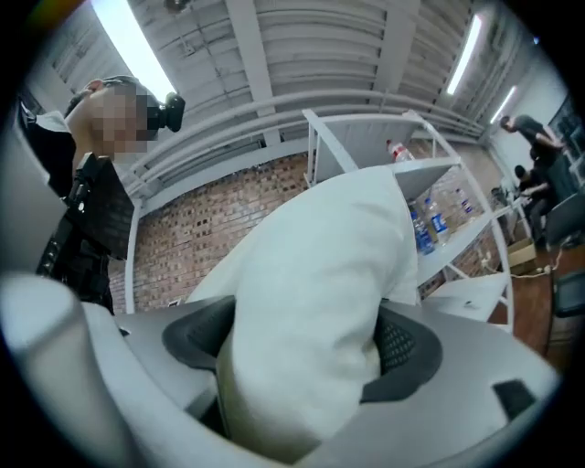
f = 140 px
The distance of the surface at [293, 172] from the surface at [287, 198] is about 0.3 m.
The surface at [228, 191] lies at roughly 1.3 m from the camera.
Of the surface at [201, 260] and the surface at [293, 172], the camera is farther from the surface at [293, 172].
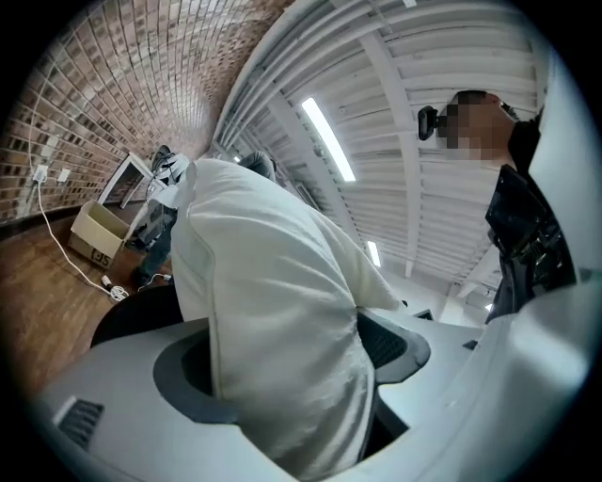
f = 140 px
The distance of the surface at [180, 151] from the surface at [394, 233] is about 5.0 m.
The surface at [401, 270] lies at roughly 3.9 m from the camera.
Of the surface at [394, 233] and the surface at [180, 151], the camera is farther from the surface at [394, 233].
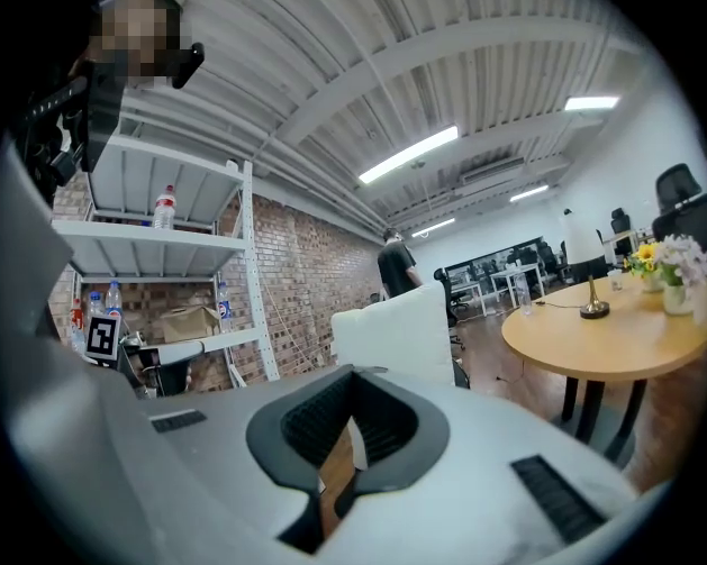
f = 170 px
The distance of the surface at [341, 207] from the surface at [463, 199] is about 2.9 m.
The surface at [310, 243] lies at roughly 2.1 m from the camera.
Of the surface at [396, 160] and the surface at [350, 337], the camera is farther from the surface at [396, 160].
